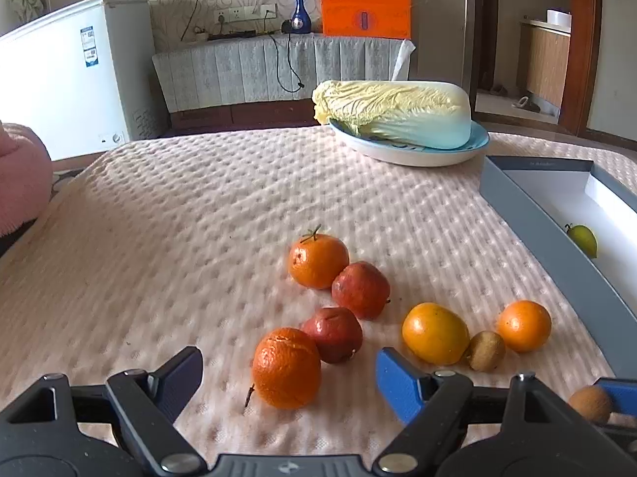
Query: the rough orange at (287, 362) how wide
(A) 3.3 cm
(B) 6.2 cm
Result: (A) 3.3 cm
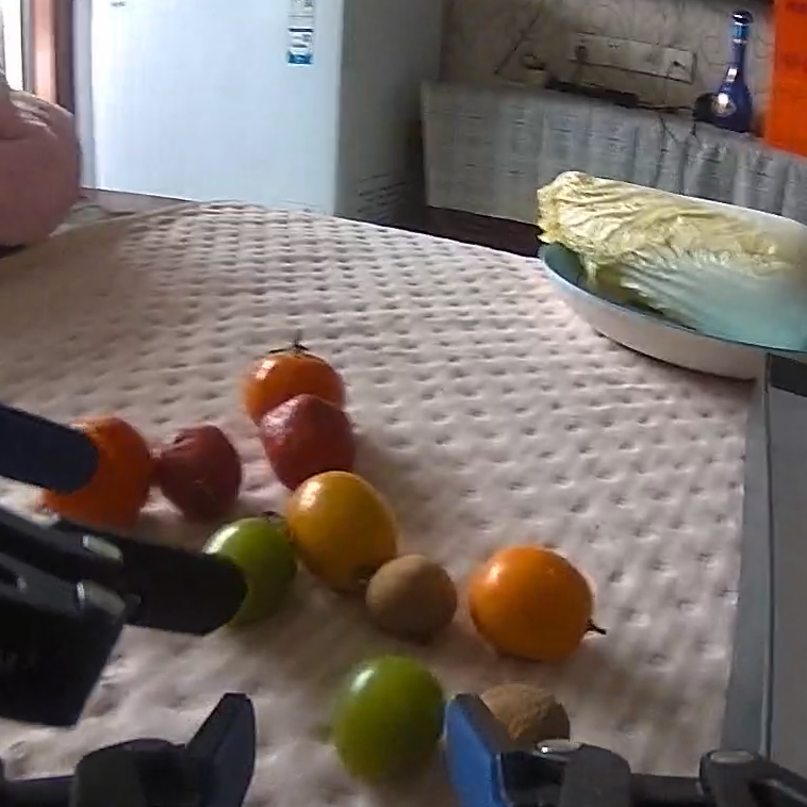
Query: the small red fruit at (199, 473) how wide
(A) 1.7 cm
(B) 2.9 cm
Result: (B) 2.9 cm
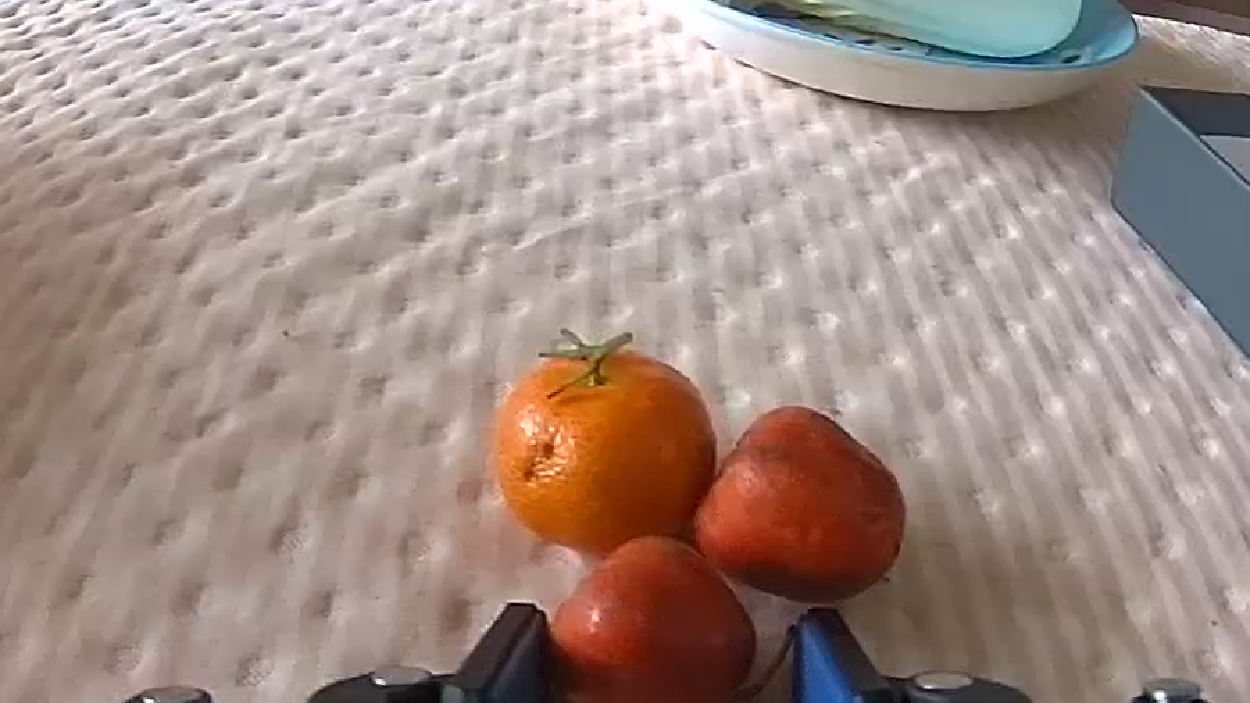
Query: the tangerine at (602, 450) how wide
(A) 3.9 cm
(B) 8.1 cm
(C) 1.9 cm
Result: (A) 3.9 cm
